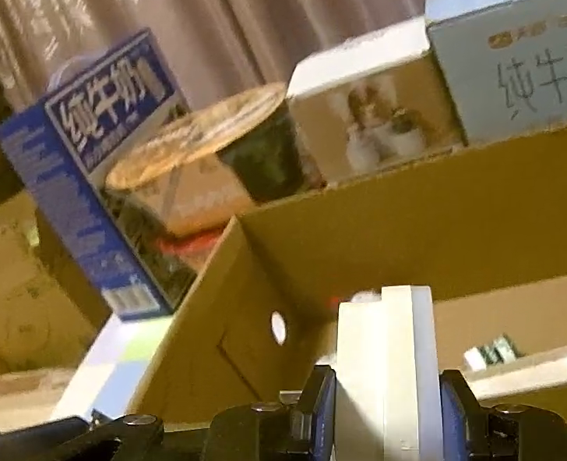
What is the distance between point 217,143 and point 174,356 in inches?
8.08

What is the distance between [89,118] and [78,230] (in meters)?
0.121

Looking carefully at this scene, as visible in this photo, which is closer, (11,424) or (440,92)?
(440,92)

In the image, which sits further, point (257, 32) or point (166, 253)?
point (257, 32)

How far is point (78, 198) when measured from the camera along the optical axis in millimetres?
590

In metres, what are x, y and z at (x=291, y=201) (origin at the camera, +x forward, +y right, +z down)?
(0.444, 0.006, -0.022)

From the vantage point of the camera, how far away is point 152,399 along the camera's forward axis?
33.8cm

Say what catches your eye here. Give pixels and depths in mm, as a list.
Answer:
- white plug adapter [389,406]: 123 mm

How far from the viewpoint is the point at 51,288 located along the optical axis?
4.013 feet

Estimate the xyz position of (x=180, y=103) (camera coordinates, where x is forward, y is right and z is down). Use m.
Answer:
(0.736, -0.136, -0.162)

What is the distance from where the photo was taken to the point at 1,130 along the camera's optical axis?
56.7 cm

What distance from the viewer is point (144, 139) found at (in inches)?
26.22

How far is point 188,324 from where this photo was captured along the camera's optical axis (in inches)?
15.25

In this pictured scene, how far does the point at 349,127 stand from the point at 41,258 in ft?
3.009

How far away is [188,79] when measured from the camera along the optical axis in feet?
5.347

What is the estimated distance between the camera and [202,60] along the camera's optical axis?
62.57 inches

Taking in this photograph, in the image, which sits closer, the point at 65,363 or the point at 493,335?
the point at 493,335

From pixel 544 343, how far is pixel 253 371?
21.5 cm
